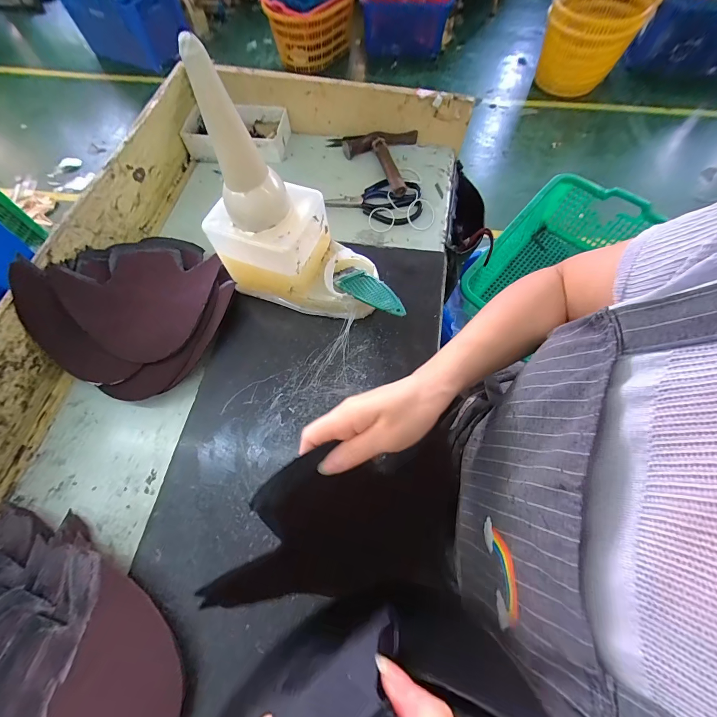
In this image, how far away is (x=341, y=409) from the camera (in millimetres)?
245

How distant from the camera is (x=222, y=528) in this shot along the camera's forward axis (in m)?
0.35

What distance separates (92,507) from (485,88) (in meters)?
2.38

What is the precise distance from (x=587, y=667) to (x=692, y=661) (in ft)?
0.14

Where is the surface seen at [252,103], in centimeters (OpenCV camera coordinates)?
(-20.8, -50.2, 63.3)

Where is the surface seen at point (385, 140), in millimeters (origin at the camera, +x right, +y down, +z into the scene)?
(51, -413, 611)

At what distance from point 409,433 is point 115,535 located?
386mm

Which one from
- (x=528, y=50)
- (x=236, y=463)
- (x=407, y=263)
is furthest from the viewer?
(x=528, y=50)

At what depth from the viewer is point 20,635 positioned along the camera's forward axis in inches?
12.53

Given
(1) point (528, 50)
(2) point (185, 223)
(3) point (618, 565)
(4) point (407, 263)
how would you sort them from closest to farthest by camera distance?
(3) point (618, 565), (4) point (407, 263), (2) point (185, 223), (1) point (528, 50)

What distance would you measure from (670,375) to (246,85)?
769 millimetres

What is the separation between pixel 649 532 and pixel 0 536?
0.59 m

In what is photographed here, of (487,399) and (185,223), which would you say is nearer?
(487,399)

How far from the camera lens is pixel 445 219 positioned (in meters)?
0.56

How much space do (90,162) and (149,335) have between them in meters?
1.91

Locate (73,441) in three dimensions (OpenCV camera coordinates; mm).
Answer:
(-374, 109, 422)

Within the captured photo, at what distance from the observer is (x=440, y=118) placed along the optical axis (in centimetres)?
57.5

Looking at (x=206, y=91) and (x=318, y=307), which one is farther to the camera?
(x=318, y=307)

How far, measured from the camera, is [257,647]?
12.19 inches

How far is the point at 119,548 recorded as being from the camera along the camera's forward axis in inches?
14.70

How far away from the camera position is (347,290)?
1.349 ft

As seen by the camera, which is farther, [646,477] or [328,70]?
[328,70]

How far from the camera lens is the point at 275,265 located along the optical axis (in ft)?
1.25
